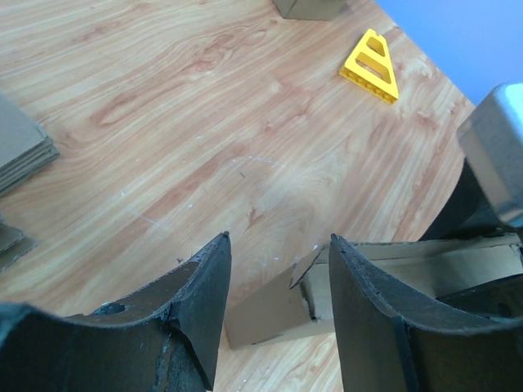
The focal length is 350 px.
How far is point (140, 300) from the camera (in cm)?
7.9
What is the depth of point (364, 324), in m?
0.08
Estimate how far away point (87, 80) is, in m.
0.32
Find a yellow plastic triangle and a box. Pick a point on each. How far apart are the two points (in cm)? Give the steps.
Yellow plastic triangle: at (367, 69), depth ≈ 53.1 cm
Box: at (283, 314), depth ≈ 20.2 cm
Gap across the image ≈ 29.1 cm
Depth gap = 53.1 - 20.2 = 32.9 cm
Straight-line distance = √(gap across the image² + depth gap²) = √(29.1² + 32.9²) = 43.9 cm
